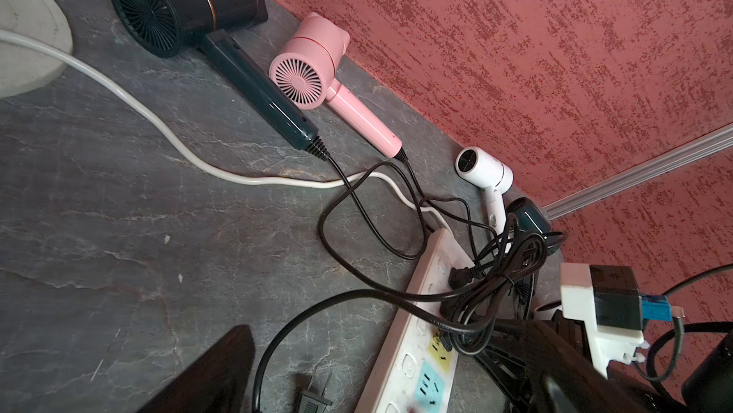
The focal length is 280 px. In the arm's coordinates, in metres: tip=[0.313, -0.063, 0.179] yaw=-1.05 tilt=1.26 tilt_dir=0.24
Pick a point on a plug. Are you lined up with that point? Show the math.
Plug: pixel (312, 404)
Going straight down, the gripper lands at: (231, 380)
Gap right in the image ≈ 0.058 m
Gap up in the image ≈ -0.012 m
Image right, in the arm's axes = (cos(yaw), sin(yaw)) = (cos(-1.05), sin(-1.05)) = (0.498, -0.867)
Image up, in the arm's axes = (-sin(yaw), cos(yaw)) = (0.867, 0.498)
Move = gap right × image right + gap up × image up = 0.058 × (0.498, -0.867) + (-0.012) × (0.867, 0.498) = (0.018, -0.056) m
New position = tip + move = (0.313, -0.063) + (0.018, -0.056) = (0.331, -0.119) m
Distance to move = √(0.018² + (-0.056)²) = 0.059 m
Lined up (within 0.02 m)? 0.059 ≥ 0.02, so no
